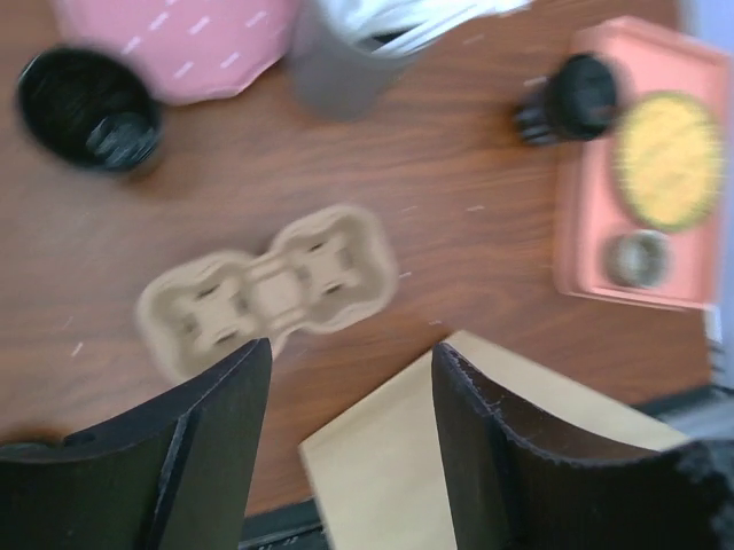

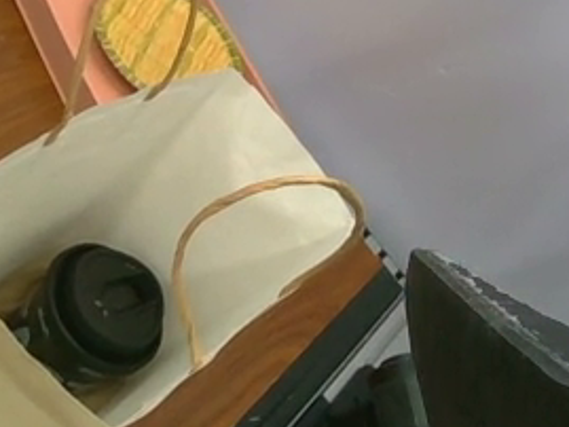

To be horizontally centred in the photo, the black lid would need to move right.
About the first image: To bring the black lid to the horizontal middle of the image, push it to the left.
